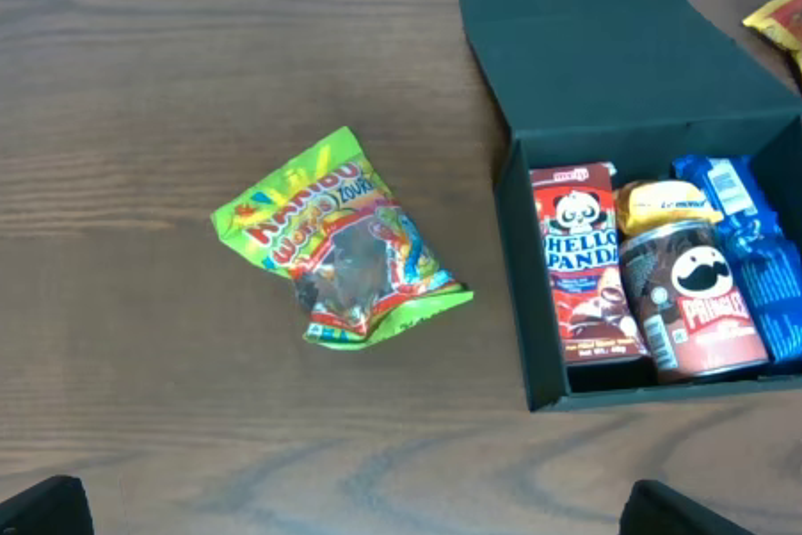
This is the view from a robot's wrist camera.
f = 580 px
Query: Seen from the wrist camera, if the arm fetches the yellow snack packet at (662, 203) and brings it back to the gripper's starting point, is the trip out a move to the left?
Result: no
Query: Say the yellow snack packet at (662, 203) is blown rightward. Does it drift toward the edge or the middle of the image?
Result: the edge
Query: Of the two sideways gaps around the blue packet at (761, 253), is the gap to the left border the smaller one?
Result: no
